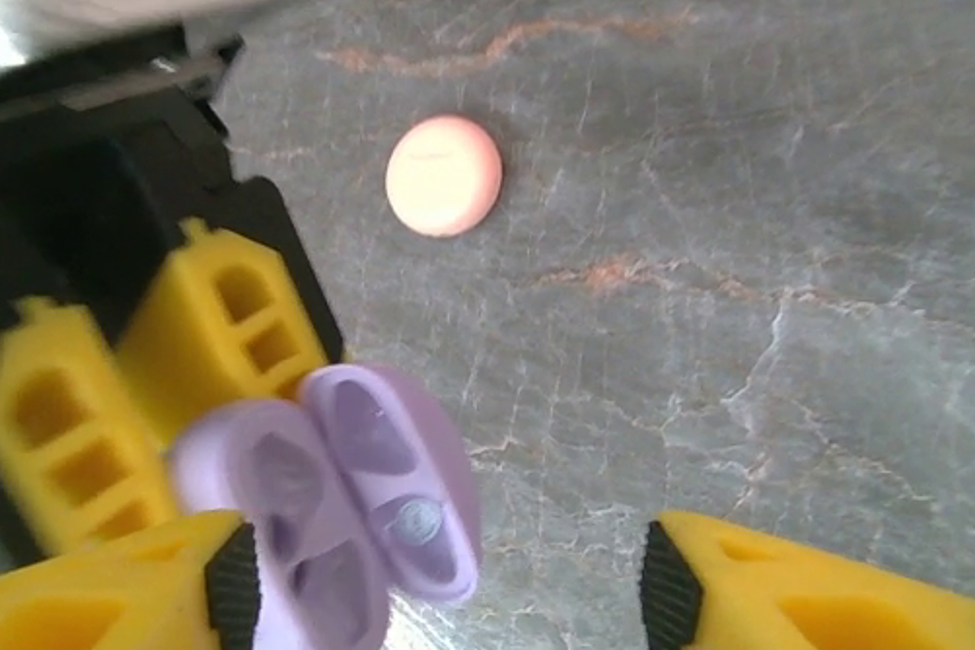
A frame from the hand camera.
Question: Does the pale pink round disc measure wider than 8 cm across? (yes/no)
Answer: no

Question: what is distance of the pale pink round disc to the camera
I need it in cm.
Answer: 30.2

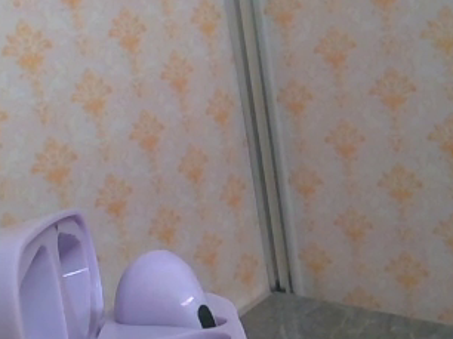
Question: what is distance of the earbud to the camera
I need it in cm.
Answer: 8.0

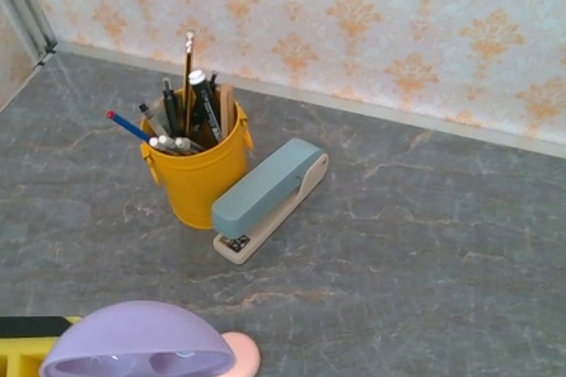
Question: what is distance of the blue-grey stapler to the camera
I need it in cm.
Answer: 47.0

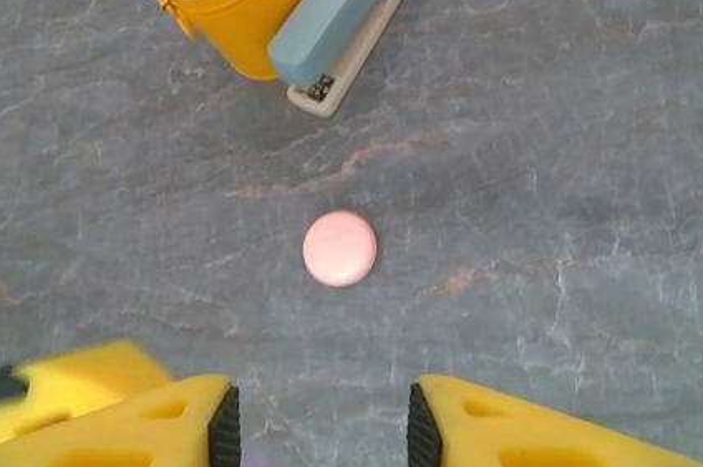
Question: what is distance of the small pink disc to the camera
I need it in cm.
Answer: 42.2

